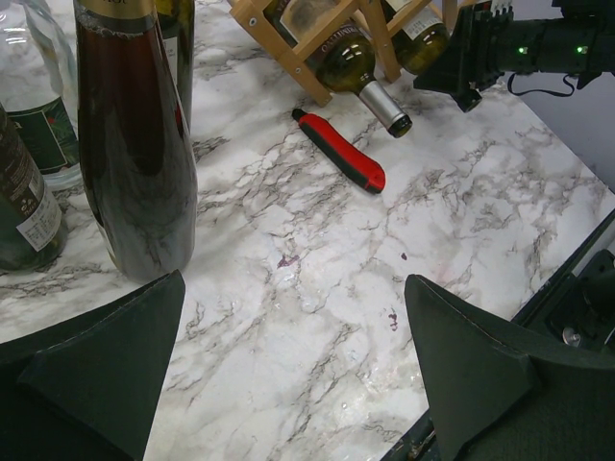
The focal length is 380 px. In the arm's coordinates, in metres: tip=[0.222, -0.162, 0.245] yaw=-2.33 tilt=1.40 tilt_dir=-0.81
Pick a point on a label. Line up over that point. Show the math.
Label: pixel (43, 127)
Going straight down, the gripper lands at: (233, 377)
Error right in the picture ≈ -0.177 m
Error up in the picture ≈ 0.165 m
Picture right, in the arm's axes = (cos(yaw), sin(yaw)) = (cos(-2.33), sin(-2.33)) = (-0.688, -0.725)
Picture up, in the arm's axes = (-sin(yaw), cos(yaw)) = (0.725, -0.688)
Move = error right × picture right + error up × picture up = -0.177 × (-0.688, -0.725) + 0.165 × (0.725, -0.688) = (0.241, 0.015) m
Target = tip + move = (0.222, -0.162) + (0.241, 0.015) = (0.463, -0.147) m
Distance to move = √(0.241² + 0.015²) = 0.241 m
Already lined up (within 0.02 m)? 0.241 ≥ 0.02, so no
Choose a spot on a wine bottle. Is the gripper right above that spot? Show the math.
Wine bottle: pixel (135, 149)
Going straight down, the gripper lands at: (233, 377)
Error right in the picture ≈ -0.081 m
Error up in the picture ≈ 0.084 m
Picture right, in the arm's axes = (cos(yaw), sin(yaw)) = (cos(-2.33), sin(-2.33)) = (-0.688, -0.725)
Picture up, in the arm's axes = (-sin(yaw), cos(yaw)) = (0.725, -0.688)
Move = error right × picture right + error up × picture up = -0.081 × (-0.688, -0.725) + 0.084 × (0.725, -0.688) = (0.117, 0.001) m
Target = tip + move = (0.222, -0.162) + (0.117, 0.001) = (0.339, -0.161) m
Distance to move = √(0.117² + 0.001²) = 0.117 m
Lined up (within 0.02 m)? 0.117 ≥ 0.02, so no
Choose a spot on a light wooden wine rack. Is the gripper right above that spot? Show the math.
Light wooden wine rack: pixel (279, 47)
Going straight down, the gripper lands at: (233, 377)
Error right in the picture ≈ 0.003 m
Error up in the picture ≈ 0.292 m
Picture right, in the arm's axes = (cos(yaw), sin(yaw)) = (cos(-2.33), sin(-2.33)) = (-0.688, -0.725)
Picture up, in the arm's axes = (-sin(yaw), cos(yaw)) = (0.725, -0.688)
Move = error right × picture right + error up × picture up = 0.003 × (-0.688, -0.725) + 0.292 × (0.725, -0.688) = (0.210, -0.203) m
Target = tip + move = (0.222, -0.162) + (0.210, -0.203) = (0.432, -0.365) m
Distance to move = √(0.210² + (-0.203)²) = 0.292 m
Lined up (within 0.02 m)? 0.292 ≥ 0.02, so no
